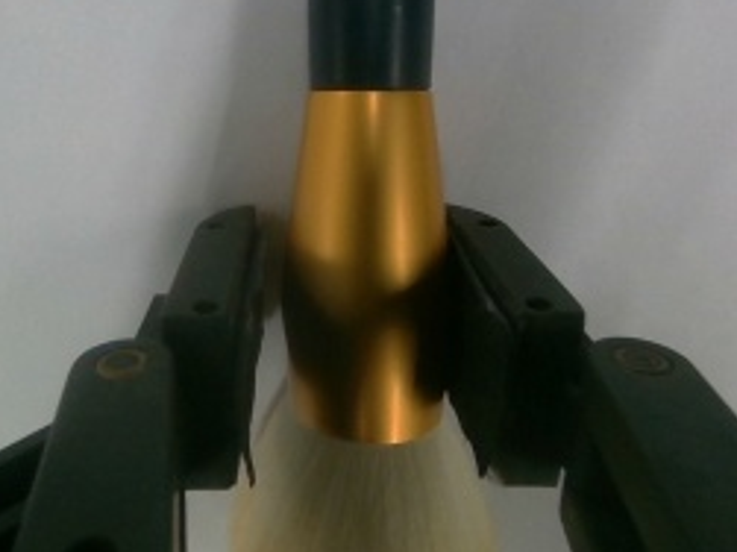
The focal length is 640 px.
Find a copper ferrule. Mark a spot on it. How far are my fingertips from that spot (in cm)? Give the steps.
Where the fingertips would meet: pixel (340, 260), depth ≈ 11.4 cm
Copper ferrule: pixel (365, 248), depth ≈ 7.5 cm
Ahead = object depth − fingertip depth = 7.5 − 11.4 = -3.9 cm
Right of the fingertips ≈ 0.0 cm
Down from the fingertips ≈ -0.4 cm
Total distance = √(ahead² + right² + down²) = √((-3.9)² + 0.0² + (-0.4)²) = 3.9 cm
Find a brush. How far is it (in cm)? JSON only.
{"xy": [365, 497], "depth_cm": 7.5}
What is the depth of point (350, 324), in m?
0.075
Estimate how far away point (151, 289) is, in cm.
10.9
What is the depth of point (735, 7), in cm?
10.2
